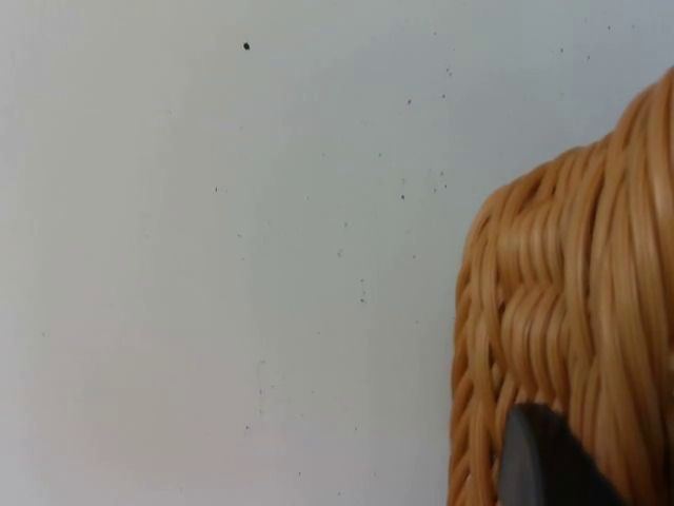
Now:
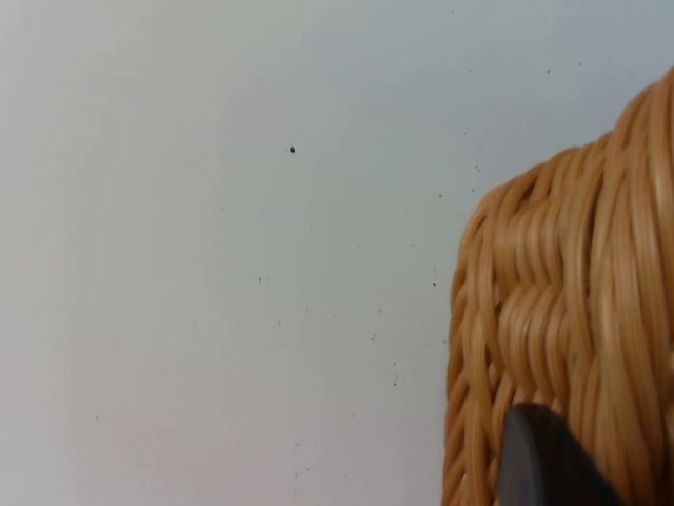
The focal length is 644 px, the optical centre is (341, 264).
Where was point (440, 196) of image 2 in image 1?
[409, 102]
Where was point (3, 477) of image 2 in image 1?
out of view
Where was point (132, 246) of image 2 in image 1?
[71, 151]
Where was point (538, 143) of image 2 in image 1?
[513, 46]
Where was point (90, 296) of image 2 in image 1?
[27, 205]
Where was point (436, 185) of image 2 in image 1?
[404, 89]
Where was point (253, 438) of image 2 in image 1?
[213, 354]
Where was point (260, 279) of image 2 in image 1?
[216, 189]
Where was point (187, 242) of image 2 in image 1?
[133, 148]
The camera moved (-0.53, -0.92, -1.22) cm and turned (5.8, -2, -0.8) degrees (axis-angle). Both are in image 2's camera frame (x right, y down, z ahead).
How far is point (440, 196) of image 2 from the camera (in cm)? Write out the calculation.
Same point in image 1: (409, 102)
Lens distortion: small
Without the rotation = (409, 102) rotated by (-5.8, 2, 0.8) degrees = (432, 170)
Disparity in y = 170 - 196 = -26 px
Pixels from centre = 170 - 264 = -94 px
Depth = (focal length * move down - pixels from centre * move ahead) / disparity = (644 * (-0.92) - (-94) * (-1.22)) / (-26) = (-592.48 - 114.68) / (-26) = -707.16 / (-26) = 27.2 cm
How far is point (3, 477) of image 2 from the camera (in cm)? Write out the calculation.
Same point in image 1: out of view, so can't triangulate
Depth ≈ 19.5 cm
